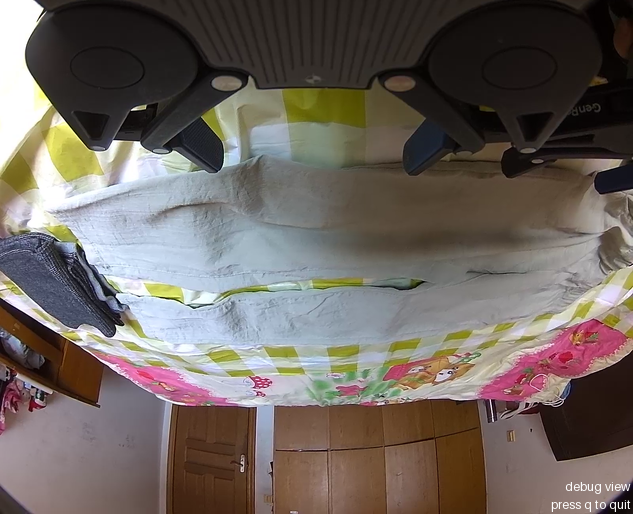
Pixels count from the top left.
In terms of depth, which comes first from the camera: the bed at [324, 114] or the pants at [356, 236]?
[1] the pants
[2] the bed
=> [2] the bed
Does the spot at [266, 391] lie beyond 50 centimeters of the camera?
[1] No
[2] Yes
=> [2] Yes
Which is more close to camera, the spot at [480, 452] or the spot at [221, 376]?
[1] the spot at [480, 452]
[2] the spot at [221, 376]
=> [2] the spot at [221, 376]
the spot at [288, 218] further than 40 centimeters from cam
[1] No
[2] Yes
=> [1] No
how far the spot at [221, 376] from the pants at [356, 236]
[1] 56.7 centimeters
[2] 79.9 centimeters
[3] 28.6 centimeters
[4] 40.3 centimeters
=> [1] 56.7 centimeters
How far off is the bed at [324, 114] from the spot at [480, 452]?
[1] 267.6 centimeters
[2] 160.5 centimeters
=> [1] 267.6 centimeters
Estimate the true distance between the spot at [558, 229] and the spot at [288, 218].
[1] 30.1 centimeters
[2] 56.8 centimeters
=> [1] 30.1 centimeters
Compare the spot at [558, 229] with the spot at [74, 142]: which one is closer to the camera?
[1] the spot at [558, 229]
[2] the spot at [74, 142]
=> [2] the spot at [74, 142]
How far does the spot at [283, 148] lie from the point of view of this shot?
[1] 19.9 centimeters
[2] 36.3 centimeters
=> [1] 19.9 centimeters
